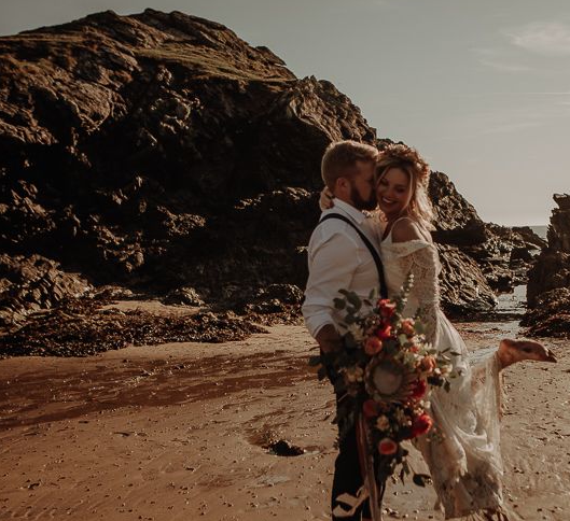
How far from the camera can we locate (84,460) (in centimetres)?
606

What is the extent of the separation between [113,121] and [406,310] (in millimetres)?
29661

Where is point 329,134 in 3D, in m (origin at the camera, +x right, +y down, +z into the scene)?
(2.13, -6.04, 32.31)

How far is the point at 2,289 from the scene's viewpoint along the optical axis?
20815 millimetres

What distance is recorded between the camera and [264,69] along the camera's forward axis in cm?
4824

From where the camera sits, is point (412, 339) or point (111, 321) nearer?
point (412, 339)

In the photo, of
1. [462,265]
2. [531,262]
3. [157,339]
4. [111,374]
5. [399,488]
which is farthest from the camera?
[531,262]

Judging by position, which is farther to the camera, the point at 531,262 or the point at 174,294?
the point at 531,262

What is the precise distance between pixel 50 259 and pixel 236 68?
72.1ft

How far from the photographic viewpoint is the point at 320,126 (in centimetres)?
3227

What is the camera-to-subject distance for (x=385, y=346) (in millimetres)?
3195

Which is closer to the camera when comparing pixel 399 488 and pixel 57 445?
pixel 399 488

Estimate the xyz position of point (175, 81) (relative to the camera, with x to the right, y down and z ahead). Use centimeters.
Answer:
(-554, -906, 3473)

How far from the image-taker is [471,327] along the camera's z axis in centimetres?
1858

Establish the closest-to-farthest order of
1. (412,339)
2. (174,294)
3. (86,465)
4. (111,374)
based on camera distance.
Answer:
(412,339) → (86,465) → (111,374) → (174,294)

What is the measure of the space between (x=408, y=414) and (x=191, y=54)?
4251 cm

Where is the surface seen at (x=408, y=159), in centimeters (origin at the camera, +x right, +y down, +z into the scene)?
(66, -54, 358)

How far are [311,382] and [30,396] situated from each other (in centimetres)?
384

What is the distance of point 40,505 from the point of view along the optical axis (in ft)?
16.3

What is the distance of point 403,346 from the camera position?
126 inches

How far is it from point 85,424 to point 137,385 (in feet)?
7.33

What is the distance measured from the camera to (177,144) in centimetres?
3141

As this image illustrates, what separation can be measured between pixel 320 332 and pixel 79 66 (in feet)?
107
